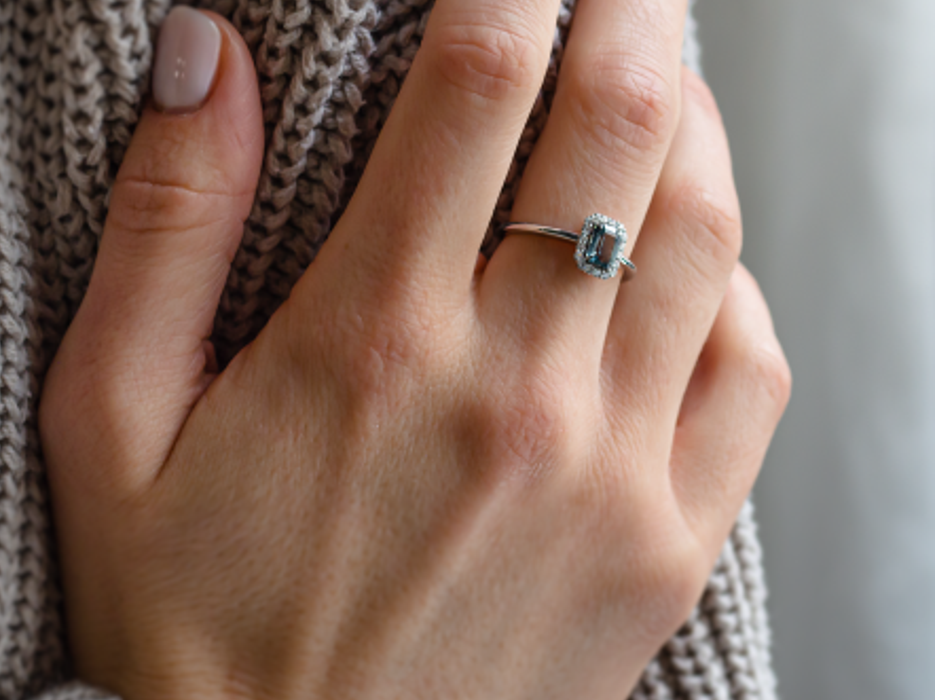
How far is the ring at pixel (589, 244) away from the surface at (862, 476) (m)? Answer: Going straight from the ring at pixel (589, 244) to the surface at (862, 476) covers 0.123 m.
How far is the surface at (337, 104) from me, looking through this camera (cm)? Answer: In this image, the depth of the surface at (337, 104) is roughly 20.0 cm.
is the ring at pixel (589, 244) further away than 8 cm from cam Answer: yep
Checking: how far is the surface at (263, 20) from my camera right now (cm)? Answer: Measured from the camera, the surface at (263, 20) is 19.9 cm away.
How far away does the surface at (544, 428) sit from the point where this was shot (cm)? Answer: The surface at (544, 428) is at a depth of 19.9 cm.
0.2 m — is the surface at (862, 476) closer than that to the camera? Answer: nope
